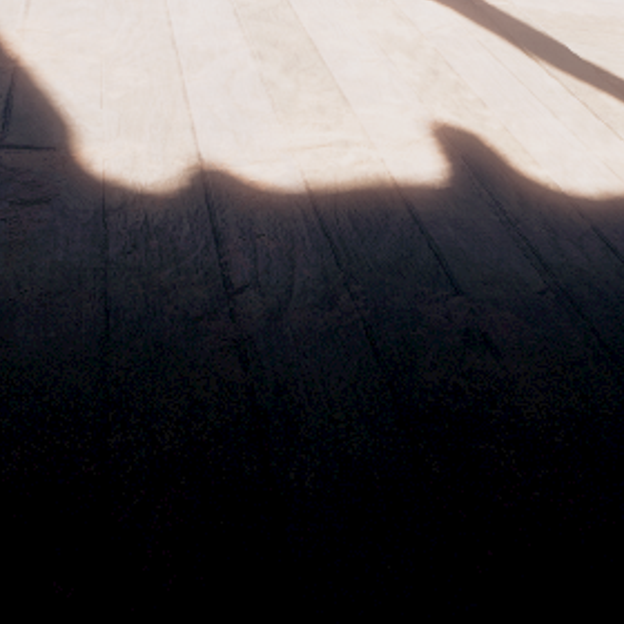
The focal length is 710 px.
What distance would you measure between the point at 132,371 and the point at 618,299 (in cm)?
114

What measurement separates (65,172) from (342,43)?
4.51 feet

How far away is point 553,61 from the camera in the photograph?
294 centimetres

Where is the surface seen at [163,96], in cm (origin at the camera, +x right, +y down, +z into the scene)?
(-44, -66, 218)

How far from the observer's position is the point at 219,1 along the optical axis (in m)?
2.89

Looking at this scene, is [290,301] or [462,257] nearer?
[290,301]

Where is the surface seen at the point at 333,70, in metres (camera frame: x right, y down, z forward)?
(0.08, -0.87, 2.49)

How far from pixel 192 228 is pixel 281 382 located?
1.70 feet

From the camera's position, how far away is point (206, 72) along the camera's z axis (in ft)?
7.72

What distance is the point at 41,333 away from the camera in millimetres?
1365

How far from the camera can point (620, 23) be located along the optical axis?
364 cm

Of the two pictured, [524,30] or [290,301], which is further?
[524,30]

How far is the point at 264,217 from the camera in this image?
5.75ft

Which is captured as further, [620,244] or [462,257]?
[620,244]

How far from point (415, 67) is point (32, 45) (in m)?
1.33

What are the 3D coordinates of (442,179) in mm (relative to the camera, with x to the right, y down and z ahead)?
(379, -387, 2003)

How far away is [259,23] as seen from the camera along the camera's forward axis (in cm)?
275

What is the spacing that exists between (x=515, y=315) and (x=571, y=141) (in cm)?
109

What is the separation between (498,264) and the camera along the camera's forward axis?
1.72 meters

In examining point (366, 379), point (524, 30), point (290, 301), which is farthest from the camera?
point (524, 30)

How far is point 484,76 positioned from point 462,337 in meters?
1.60

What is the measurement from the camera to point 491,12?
10.9ft

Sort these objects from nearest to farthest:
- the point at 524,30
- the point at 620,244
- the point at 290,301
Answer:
the point at 290,301, the point at 620,244, the point at 524,30
